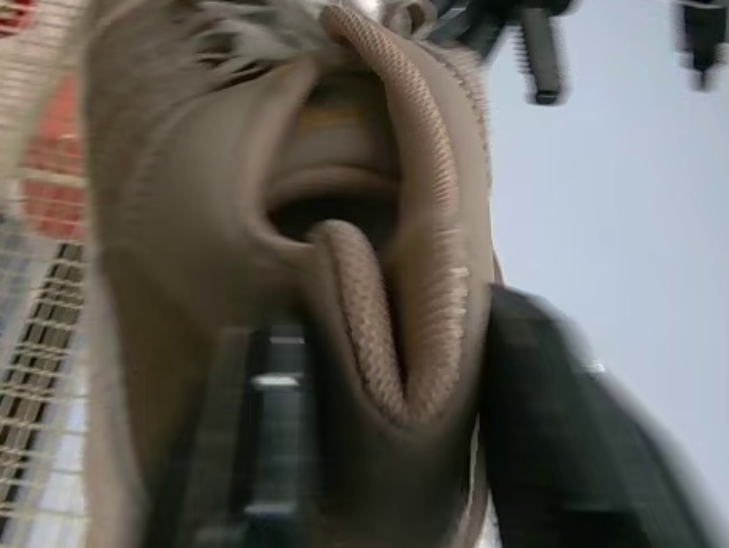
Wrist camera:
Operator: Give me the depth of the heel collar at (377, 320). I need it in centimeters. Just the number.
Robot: 7.6
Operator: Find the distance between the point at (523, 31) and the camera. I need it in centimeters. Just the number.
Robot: 20.7
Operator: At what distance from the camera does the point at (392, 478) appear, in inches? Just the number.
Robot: 3.1
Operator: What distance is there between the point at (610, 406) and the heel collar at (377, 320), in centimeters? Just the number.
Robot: 2.6
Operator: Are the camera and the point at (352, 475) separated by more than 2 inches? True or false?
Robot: True
